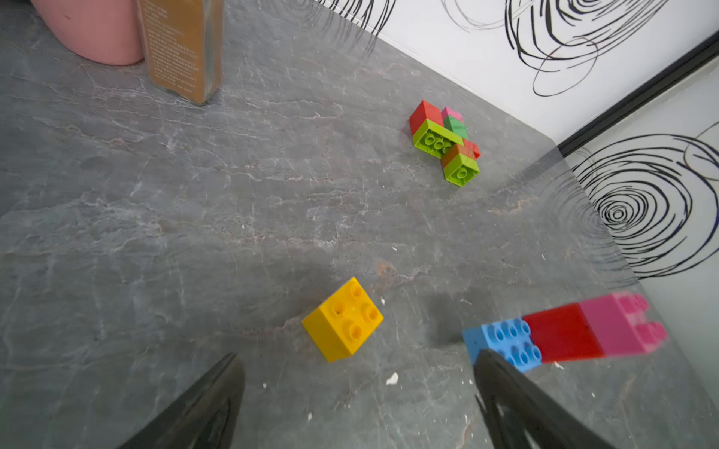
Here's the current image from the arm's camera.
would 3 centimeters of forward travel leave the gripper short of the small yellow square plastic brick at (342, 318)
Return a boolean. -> true
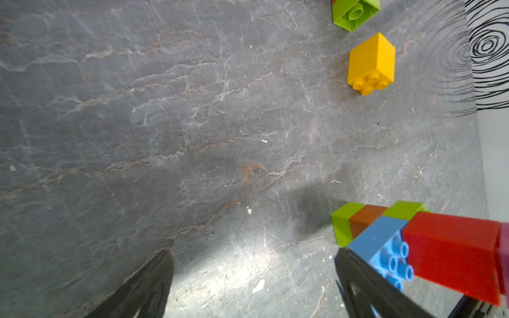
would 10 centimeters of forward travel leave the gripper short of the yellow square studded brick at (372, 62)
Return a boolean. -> true
